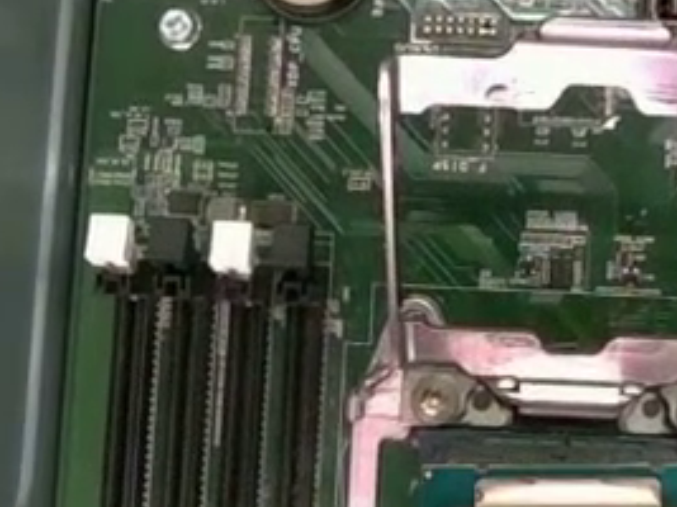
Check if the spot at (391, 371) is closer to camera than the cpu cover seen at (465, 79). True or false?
False.
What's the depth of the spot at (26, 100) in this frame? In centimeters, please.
17.9 cm.
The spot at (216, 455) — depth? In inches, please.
7.3 in.
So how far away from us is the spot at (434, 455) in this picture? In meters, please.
0.160 m.
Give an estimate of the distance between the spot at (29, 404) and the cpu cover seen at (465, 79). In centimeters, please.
9.8 cm.
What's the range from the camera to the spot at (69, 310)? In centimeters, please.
19.1 cm.
